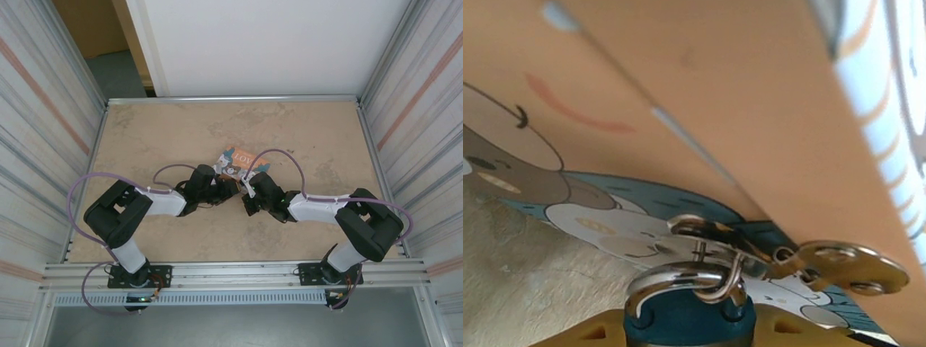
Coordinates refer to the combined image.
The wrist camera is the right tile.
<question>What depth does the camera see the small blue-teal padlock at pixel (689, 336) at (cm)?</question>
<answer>7.6</answer>
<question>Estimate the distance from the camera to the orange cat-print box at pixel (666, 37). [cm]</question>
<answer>3.5</answer>
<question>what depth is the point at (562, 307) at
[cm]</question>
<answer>11.6</answer>
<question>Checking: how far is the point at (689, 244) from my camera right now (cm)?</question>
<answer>8.0</answer>
